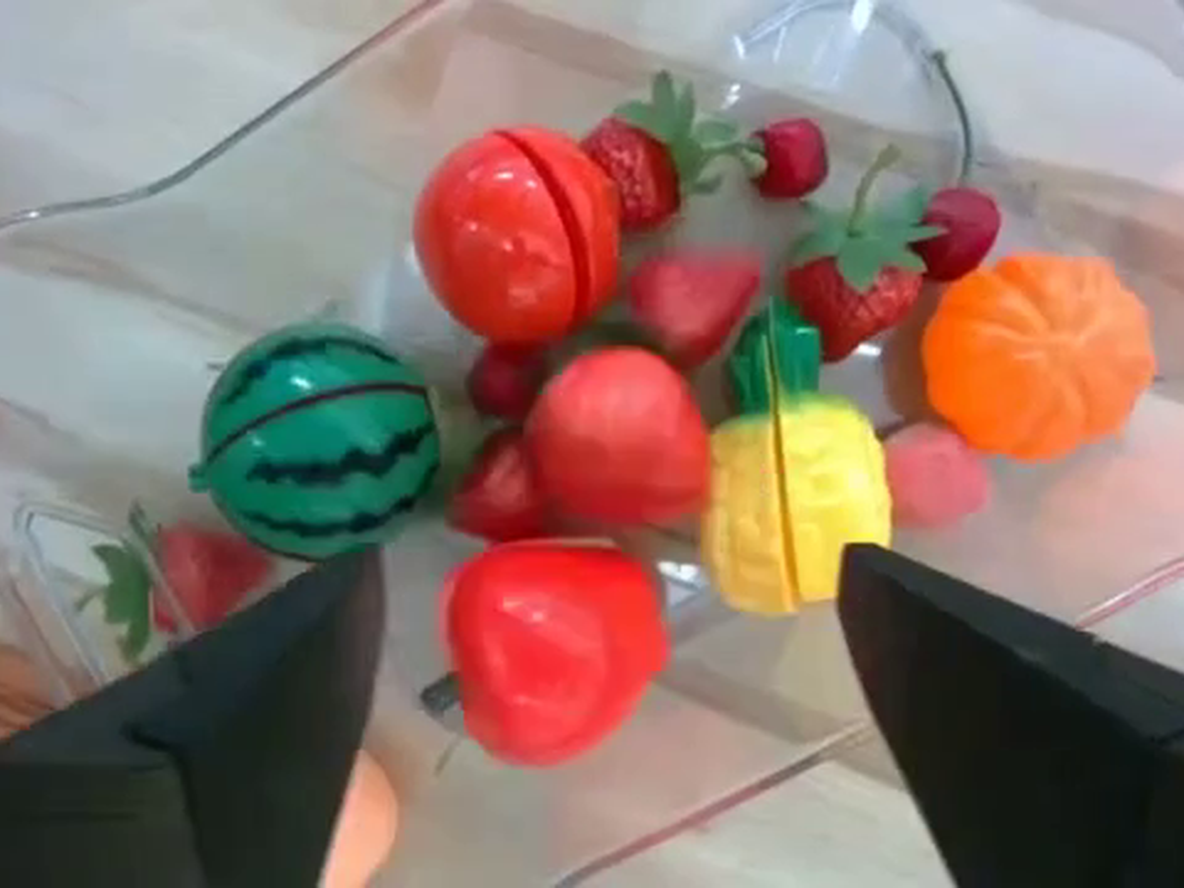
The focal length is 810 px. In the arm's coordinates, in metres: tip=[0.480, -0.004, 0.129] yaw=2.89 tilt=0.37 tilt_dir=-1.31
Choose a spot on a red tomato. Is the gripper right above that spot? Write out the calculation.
Red tomato: pixel (521, 235)
Spot straight below the gripper: (673, 502)
Offset right in the image ≈ -0.036 m
Offset up in the image ≈ 0.064 m
Image right, in the arm's axes = (cos(yaw), sin(yaw)) = (cos(2.89), sin(2.89)) = (-0.969, 0.249)
Image up, in the arm's axes = (-sin(yaw), cos(yaw)) = (-0.249, -0.969)
Move = offset right × image right + offset up × image up = -0.036 × (-0.969, 0.249) + 0.064 × (-0.249, -0.969) = (0.019, -0.071) m
Goal = tip + move = (0.480, -0.004) + (0.019, -0.071) = (0.499, -0.075) m
Distance to move = √(0.019² + (-0.071)²) = 0.073 m
Lined up (within 0.02 m)? 0.073 ≥ 0.02, so no
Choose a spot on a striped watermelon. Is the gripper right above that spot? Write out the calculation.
Striped watermelon: pixel (319, 442)
Spot straight below the gripper: (673, 502)
Offset right in the image ≈ -0.082 m
Offset up in the image ≈ 0.014 m
Image right, in the arm's axes = (cos(yaw), sin(yaw)) = (cos(2.89), sin(2.89)) = (-0.969, 0.249)
Image up, in the arm's axes = (-sin(yaw), cos(yaw)) = (-0.249, -0.969)
Move = offset right × image right + offset up × image up = -0.082 × (-0.969, 0.249) + 0.014 × (-0.249, -0.969) = (0.076, -0.034) m
Goal = tip + move = (0.480, -0.004) + (0.076, -0.034) = (0.556, -0.038) m
Distance to move = √(0.076² + (-0.034)²) = 0.083 m
Lined up (within 0.02 m)? 0.083 ≥ 0.02, so no
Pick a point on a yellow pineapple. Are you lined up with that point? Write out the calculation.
Yellow pineapple: pixel (795, 494)
Spot straight below the gripper: (673, 502)
Offset right in the image ≈ 0.028 m
Offset up in the image ≈ 0.003 m
Image right, in the arm's axes = (cos(yaw), sin(yaw)) = (cos(2.89), sin(2.89)) = (-0.969, 0.249)
Image up, in the arm's axes = (-sin(yaw), cos(yaw)) = (-0.249, -0.969)
Move = offset right × image right + offset up × image up = 0.028 × (-0.969, 0.249) + 0.003 × (-0.249, -0.969) = (-0.028, 0.004) m
Goal = tip + move = (0.480, -0.004) + (-0.028, 0.004) = (0.452, 0.000) m
Distance to move = √((-0.028)² + 0.004²) = 0.028 m
Lined up (within 0.02 m)? 0.028 ≥ 0.02, so no
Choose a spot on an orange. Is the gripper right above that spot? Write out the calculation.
Orange: pixel (1039, 351)
Spot straight below the gripper: (673, 502)
Offset right in the image ≈ 0.085 m
Offset up in the image ≈ 0.037 m
Image right, in the arm's axes = (cos(yaw), sin(yaw)) = (cos(2.89), sin(2.89)) = (-0.969, 0.249)
Image up, in the arm's axes = (-sin(yaw), cos(yaw)) = (-0.249, -0.969)
Move = offset right × image right + offset up × image up = 0.085 × (-0.969, 0.249) + 0.037 × (-0.249, -0.969) = (-0.092, -0.015) m
Goal = tip + move = (0.480, -0.004) + (-0.092, -0.015) = (0.388, -0.019) m
Distance to move = √((-0.092)² + (-0.015)²) = 0.093 m
Lined up (within 0.02 m)? 0.093 ≥ 0.02, so no
